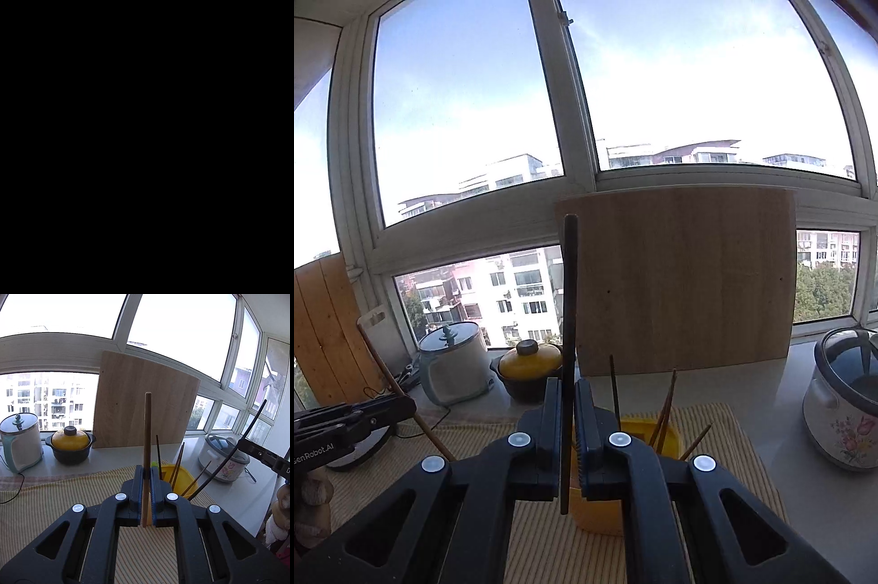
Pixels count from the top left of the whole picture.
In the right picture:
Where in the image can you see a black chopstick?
(569,305)

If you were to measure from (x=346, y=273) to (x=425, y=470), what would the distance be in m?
0.847

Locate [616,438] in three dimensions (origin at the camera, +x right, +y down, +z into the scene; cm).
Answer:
(1.0, 4.6, 7.8)

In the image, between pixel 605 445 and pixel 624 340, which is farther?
pixel 624 340

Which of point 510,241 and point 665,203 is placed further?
point 510,241

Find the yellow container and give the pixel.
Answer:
(650,439)

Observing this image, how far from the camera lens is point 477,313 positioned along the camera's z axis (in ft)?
2.537

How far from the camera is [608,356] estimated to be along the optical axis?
63.3 cm

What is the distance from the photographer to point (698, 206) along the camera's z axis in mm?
522

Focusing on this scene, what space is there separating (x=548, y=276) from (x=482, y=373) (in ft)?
0.980

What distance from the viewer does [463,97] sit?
54.2 centimetres

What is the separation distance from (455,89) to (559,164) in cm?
38.6

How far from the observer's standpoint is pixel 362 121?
0.533 m

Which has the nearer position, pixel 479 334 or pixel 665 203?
pixel 665 203

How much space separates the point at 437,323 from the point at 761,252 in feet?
3.067

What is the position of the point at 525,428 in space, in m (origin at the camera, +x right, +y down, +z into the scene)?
(-0.020, 0.046, 0.084)

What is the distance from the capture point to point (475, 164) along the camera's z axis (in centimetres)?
60.4

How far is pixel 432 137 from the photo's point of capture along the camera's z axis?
1.917 feet

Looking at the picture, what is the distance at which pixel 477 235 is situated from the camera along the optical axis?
62.7cm
